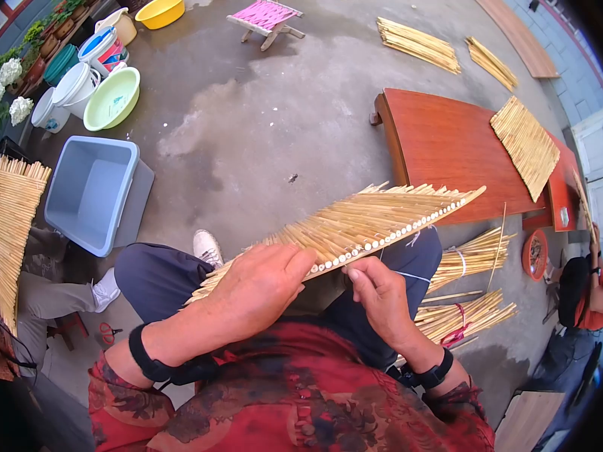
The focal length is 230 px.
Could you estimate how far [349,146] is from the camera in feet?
2.632

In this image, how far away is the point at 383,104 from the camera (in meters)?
0.645

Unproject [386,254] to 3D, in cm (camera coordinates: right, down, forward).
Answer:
(13.8, 4.6, 35.5)

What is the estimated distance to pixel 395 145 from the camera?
2.093 feet

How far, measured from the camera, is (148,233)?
730 mm

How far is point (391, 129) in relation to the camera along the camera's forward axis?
0.636 meters

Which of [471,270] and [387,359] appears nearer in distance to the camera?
[387,359]

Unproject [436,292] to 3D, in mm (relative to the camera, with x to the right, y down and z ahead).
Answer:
(528, 256, 761)

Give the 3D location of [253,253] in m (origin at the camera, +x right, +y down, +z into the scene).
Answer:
(-0.051, 0.029, 0.240)

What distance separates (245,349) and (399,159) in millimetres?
632

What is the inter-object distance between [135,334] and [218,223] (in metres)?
0.592

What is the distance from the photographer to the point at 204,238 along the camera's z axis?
705 mm

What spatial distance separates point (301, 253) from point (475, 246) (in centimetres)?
79.9

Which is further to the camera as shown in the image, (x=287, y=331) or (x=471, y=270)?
(x=471, y=270)

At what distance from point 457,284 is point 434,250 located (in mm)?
616

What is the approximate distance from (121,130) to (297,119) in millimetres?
810

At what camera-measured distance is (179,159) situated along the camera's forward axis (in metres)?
0.764

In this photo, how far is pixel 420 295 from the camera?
0.355 m

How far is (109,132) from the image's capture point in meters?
0.754

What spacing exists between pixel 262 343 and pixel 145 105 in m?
1.090
